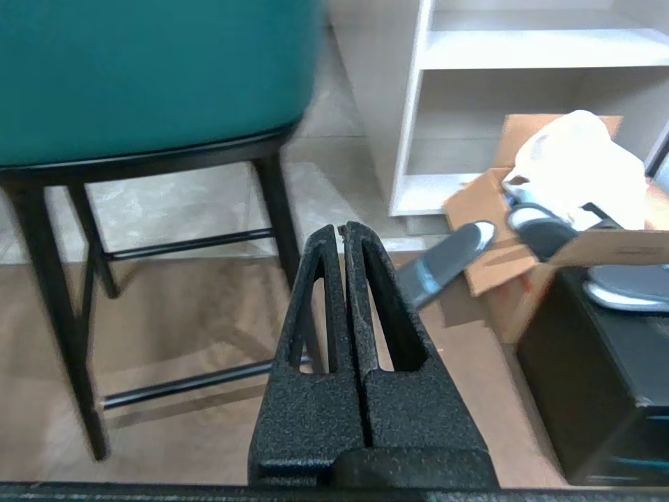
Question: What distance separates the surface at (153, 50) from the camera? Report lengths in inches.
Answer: 12.8 in, roughly.

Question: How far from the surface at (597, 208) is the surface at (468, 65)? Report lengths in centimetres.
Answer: Best guess: 34.1 cm.

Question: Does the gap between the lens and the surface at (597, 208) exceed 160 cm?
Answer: No.

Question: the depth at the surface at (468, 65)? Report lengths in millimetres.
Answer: Estimated at 833 mm.

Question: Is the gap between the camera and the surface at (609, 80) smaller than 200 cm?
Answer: Yes.

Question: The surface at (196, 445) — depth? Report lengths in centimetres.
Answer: Looks like 73.4 cm.

